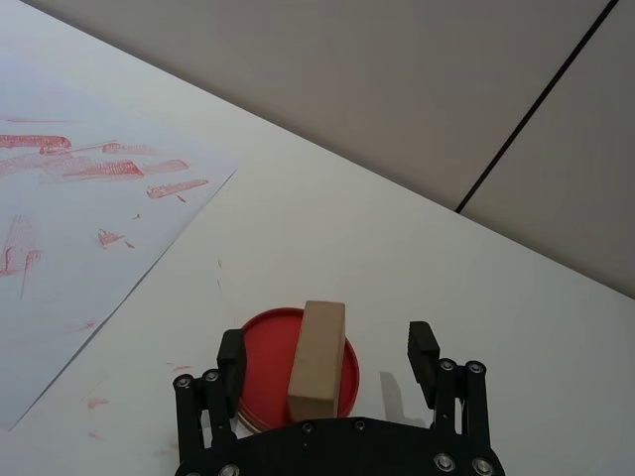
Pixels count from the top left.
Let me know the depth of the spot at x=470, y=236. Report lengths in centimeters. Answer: 33.2 centimeters
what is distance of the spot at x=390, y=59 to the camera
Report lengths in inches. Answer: 11.6 inches
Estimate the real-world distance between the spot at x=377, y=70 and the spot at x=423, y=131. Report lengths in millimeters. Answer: 62 millimeters
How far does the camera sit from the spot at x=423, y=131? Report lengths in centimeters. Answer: 32.2 centimeters
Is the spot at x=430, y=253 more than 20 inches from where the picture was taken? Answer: no
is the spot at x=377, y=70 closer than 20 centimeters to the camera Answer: no
